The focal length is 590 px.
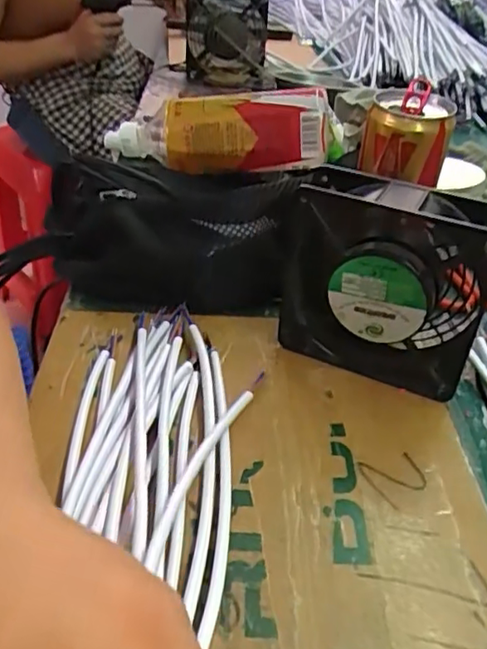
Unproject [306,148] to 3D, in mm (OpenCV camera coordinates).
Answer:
(53, -147, 497)

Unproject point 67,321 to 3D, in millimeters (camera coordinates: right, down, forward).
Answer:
(-126, -2, 420)

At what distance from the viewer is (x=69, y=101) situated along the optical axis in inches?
46.99

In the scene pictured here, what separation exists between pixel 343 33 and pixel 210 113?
2.036 ft

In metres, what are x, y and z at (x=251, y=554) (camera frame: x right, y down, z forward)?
(0.004, 0.112, 0.287)

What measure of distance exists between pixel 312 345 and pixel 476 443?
0.118m

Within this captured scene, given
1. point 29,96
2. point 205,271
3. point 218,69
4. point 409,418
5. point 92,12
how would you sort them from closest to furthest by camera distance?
point 409,418
point 205,271
point 218,69
point 92,12
point 29,96

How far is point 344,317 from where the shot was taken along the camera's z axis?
0.376 m

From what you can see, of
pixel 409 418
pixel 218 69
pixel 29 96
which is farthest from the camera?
pixel 29 96

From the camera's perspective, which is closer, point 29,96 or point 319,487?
point 319,487

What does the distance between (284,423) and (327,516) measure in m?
0.068

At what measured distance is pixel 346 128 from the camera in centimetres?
58.0

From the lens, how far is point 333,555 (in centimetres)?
29.1

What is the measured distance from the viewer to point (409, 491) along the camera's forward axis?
0.323 meters

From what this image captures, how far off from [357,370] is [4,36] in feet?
3.527

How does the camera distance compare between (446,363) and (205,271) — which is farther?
(205,271)

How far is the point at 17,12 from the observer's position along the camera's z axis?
1.112m

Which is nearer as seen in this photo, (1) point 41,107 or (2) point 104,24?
(2) point 104,24

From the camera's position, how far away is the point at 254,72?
0.867 m

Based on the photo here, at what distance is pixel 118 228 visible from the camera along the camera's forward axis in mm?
435

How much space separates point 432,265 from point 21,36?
3.529ft

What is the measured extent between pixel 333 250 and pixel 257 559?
0.599 feet

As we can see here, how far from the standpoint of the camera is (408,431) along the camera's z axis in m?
0.355
